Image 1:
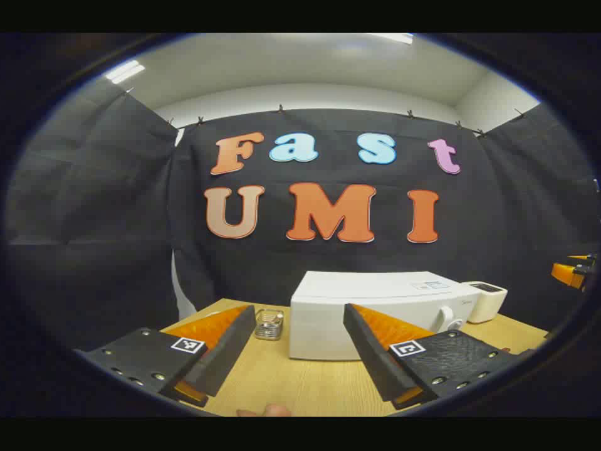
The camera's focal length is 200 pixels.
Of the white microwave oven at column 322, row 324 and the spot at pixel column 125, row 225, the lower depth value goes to the white microwave oven at column 322, row 324.
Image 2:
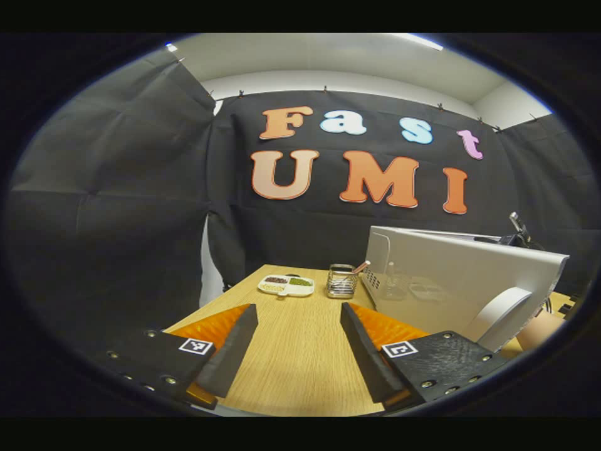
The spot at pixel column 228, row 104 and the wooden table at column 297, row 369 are 1.414 metres apart.
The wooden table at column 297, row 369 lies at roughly 0.221 metres from the camera.
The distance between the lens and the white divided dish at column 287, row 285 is 0.596 metres.
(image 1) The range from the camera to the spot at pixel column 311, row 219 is 0.845 metres.
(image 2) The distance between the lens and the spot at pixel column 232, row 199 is 1.022 metres.
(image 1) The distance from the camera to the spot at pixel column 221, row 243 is 0.902 metres.
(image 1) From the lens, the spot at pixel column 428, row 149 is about 0.852 metres away.
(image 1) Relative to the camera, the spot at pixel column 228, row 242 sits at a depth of 0.895 metres.
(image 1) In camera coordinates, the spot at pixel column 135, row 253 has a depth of 0.703 metres.
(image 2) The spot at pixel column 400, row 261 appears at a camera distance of 0.368 metres.
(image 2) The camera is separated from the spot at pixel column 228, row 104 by 0.985 metres.
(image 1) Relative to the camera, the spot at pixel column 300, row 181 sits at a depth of 0.874 metres.
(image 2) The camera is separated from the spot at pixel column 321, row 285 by 0.661 metres.
